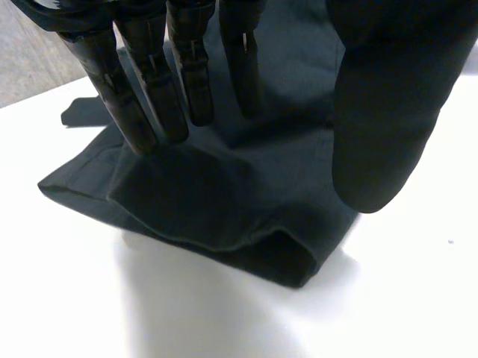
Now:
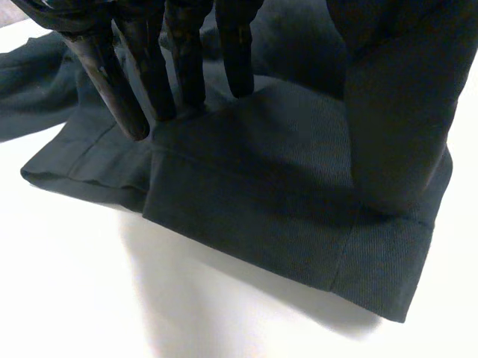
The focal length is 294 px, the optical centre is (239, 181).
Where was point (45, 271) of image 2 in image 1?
[104, 338]
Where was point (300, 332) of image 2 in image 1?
out of view
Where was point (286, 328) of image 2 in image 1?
out of view
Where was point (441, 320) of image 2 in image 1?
out of view
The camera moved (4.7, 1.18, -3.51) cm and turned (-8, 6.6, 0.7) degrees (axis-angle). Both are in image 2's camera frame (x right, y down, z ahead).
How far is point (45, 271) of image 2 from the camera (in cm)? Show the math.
Match in image 1: (104, 338)
Lens distortion: small
With the camera's turn undone = (104, 338) rotated by (8, -6.6, -0.7) degrees = (73, 298)
Disparity in x = 73 - 45 = 28 px
Pixels from centre = 73 - 239 = -166 px
Depth = (focal length * move right - pixels from centre * move ahead) / disparity = (294 * 4.7 - (-166) * (-3.51)) / 28 = (1381.8 - 582.66) / 28 = 799.14 / 28 = 28.5 cm
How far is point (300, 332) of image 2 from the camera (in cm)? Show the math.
Match in image 1: out of view, so can't triangulate
Depth: about 22.6 cm
